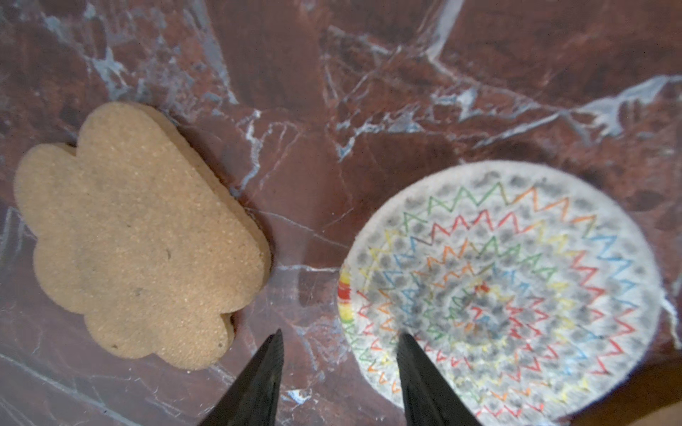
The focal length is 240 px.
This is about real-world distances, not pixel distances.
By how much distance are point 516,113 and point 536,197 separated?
0.96 inches

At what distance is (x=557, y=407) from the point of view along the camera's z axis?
0.307 ft

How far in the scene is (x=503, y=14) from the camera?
6.5cm

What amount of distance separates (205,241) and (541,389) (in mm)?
142

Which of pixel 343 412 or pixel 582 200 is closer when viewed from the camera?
pixel 582 200

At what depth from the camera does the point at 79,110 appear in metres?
0.10

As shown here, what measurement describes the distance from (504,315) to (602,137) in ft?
0.20

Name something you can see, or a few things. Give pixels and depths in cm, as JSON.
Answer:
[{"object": "cream woven coaster", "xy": [516, 288], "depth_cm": 8.2}, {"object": "lobed cork coaster", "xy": [140, 235], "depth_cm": 10.3}]

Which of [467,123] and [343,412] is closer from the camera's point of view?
[467,123]

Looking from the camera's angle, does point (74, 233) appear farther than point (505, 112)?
Yes

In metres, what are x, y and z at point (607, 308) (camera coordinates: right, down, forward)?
(0.087, 0.029, 0.078)

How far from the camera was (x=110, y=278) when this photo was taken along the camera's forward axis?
11.4cm

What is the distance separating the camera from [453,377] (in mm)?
98

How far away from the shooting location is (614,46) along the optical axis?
64 mm

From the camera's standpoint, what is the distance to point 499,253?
0.259ft

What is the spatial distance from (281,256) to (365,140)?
56mm

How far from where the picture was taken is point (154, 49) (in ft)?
0.28

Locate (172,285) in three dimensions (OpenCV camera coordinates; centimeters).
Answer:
(-7.6, 3.1, 10.8)
